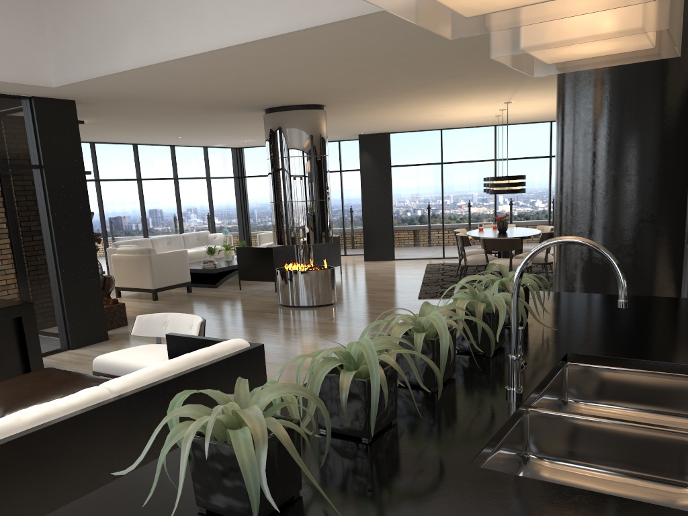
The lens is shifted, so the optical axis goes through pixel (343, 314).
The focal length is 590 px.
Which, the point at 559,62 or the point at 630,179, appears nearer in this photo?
the point at 559,62

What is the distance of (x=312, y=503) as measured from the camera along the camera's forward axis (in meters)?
1.09

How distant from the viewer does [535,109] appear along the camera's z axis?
9.81 meters

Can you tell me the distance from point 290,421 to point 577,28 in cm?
161

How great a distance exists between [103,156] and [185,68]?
7091 mm

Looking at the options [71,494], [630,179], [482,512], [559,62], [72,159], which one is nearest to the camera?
[482,512]

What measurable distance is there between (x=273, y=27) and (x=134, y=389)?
2885 mm

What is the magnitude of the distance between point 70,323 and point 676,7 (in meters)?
6.41

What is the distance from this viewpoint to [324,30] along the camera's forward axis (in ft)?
13.9

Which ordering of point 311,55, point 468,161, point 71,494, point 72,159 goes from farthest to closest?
1. point 468,161
2. point 72,159
3. point 311,55
4. point 71,494

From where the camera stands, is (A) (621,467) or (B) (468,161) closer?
(A) (621,467)

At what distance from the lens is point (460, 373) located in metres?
1.78

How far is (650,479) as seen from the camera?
143 cm

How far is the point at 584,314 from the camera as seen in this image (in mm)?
2440

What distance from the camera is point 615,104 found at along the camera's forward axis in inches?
138

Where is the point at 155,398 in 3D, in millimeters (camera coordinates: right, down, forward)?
(-915, 404, 2878)

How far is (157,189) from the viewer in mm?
12604

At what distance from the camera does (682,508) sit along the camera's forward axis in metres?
1.34

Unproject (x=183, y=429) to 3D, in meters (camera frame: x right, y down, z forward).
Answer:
(-0.28, 0.20, 1.03)

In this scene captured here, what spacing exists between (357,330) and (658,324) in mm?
4796

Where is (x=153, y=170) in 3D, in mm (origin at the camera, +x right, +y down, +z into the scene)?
(-4008, -3027, 12480)

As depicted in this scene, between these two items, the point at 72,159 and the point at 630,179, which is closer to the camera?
the point at 630,179

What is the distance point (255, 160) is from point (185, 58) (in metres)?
9.87
